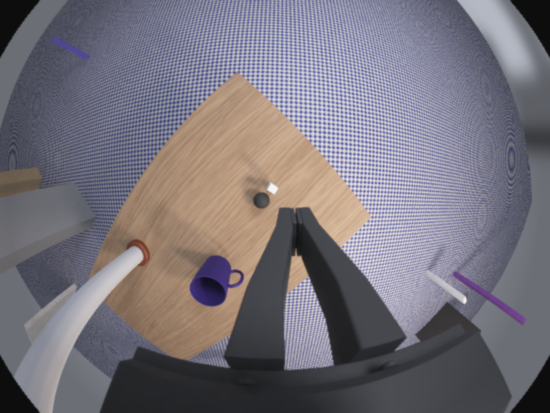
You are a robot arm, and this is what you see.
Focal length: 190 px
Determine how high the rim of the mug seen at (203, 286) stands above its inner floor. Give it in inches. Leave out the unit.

4.8

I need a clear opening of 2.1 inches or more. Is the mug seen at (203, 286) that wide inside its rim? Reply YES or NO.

YES

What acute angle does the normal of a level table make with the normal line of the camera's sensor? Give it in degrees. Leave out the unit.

12

